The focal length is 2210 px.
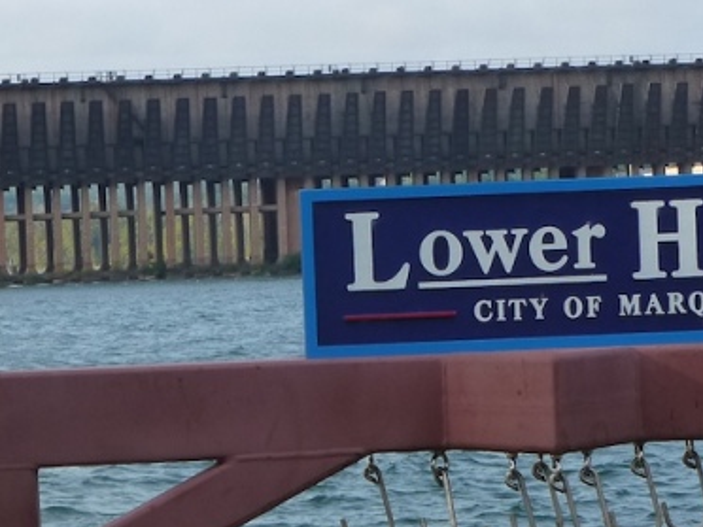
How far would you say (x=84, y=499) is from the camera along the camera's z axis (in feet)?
111

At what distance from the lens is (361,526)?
29.8m

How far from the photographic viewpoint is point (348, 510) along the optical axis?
3265 cm

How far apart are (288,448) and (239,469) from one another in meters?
0.14

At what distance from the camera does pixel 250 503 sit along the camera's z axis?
5.93 meters

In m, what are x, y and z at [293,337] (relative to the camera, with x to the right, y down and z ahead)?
(-1.99, 2.54, 76.00)

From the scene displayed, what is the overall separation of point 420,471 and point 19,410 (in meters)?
31.9

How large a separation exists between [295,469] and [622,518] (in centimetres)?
2521

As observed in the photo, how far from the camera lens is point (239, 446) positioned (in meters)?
5.90

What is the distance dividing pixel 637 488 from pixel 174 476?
26.1 feet

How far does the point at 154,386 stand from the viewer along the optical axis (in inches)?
231

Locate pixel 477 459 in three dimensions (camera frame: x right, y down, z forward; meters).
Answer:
(2.28, 3.58, 40.17)

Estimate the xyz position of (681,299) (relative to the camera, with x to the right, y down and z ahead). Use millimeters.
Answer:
(891, 98, 6016)

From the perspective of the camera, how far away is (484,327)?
596 cm

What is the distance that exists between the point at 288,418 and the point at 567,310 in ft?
2.64

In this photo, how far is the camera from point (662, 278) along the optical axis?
6.00 m

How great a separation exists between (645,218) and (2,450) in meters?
1.84

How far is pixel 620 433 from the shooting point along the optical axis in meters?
5.79
